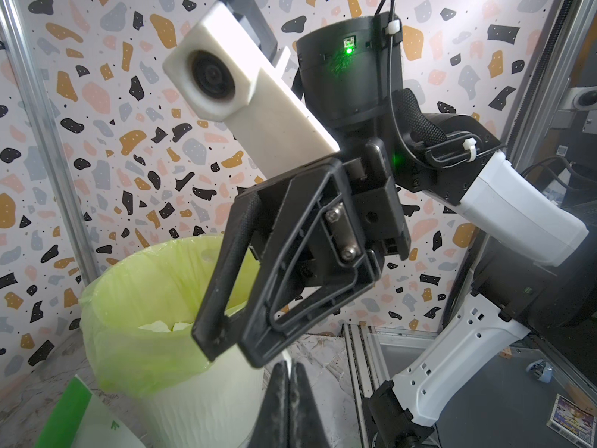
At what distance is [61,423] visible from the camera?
0.226 meters

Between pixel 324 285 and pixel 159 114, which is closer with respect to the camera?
pixel 324 285

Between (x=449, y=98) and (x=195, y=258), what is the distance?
0.611m

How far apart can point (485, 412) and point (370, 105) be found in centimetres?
67.0

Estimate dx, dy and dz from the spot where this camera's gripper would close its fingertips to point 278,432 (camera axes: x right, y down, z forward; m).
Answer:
(-0.002, -0.005, -0.032)

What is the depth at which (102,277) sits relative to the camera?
1.204 ft

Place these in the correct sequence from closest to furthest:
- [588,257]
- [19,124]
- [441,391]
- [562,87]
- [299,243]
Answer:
[299,243] → [588,257] → [441,391] → [562,87] → [19,124]

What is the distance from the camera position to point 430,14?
49.8 centimetres

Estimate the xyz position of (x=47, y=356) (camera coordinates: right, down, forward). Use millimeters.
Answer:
(-611, 301, 581)

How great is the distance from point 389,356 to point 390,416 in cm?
28.8

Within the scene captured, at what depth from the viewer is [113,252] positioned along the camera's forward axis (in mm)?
678

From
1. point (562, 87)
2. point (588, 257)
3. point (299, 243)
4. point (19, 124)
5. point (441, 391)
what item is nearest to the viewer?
point (299, 243)

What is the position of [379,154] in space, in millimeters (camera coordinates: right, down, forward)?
(40, -31, 126)

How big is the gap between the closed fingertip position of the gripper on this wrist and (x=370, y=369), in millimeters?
612

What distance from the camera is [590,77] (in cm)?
48.5

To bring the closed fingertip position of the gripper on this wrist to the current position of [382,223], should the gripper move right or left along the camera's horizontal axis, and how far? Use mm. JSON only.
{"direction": "right", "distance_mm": 48}

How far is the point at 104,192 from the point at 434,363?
0.782 m

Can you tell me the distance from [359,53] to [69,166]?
73.6 cm

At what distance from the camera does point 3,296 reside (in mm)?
492

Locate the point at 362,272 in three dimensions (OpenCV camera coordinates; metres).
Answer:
(0.033, 0.024, 0.129)

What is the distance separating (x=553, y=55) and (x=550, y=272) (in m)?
0.422

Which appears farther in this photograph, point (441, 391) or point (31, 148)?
point (31, 148)

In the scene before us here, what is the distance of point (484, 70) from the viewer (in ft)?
1.698

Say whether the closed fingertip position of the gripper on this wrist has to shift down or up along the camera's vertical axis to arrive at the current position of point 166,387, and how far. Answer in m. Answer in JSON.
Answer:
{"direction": "down", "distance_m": 0.136}

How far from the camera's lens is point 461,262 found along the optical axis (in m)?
0.656

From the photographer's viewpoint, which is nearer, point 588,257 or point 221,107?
point 221,107

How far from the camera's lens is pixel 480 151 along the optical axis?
21.5 centimetres
